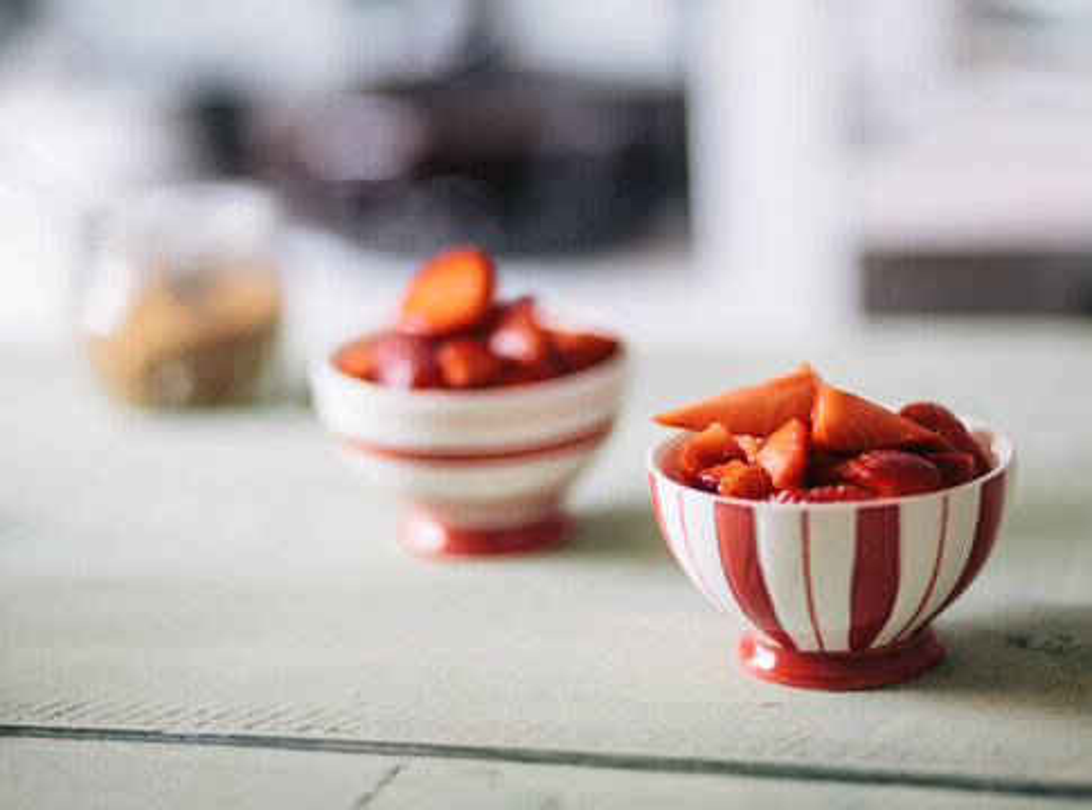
Q1. Set the gripper width for the glass jar at x=183, y=293: how wide is it?
A1. approx. 0.092 m

Q2. What's the physical length of the strawberry pile at x=820, y=444?
A2. approx. 0.098 m

Q3. As seen in the photo, which lies farther from the camera: the glass jar at x=183, y=293 or the strawberry slice at x=750, y=406?
A3. the glass jar

Q4. From the red striped ceramic bowl at x=834, y=570, how far is the glass jar at x=183, y=293?
A4. approx. 0.479 m

Q5. Looking at this picture, how long is the strawberry slice at x=750, y=406?
A5. approx. 0.047 m

Q6. How far does the bowl foot at x=840, y=662 extend at its longest?
A6. approx. 0.059 m

